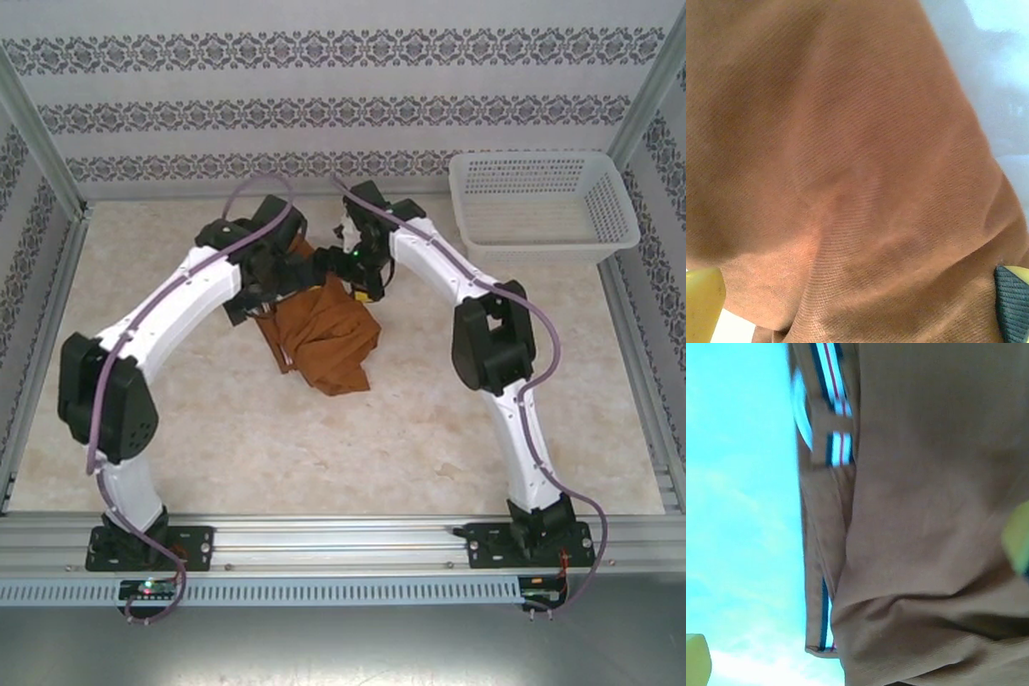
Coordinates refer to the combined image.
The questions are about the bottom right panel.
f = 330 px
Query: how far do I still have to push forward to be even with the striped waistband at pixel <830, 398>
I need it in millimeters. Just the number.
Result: 181
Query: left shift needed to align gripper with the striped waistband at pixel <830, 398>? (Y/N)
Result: Y
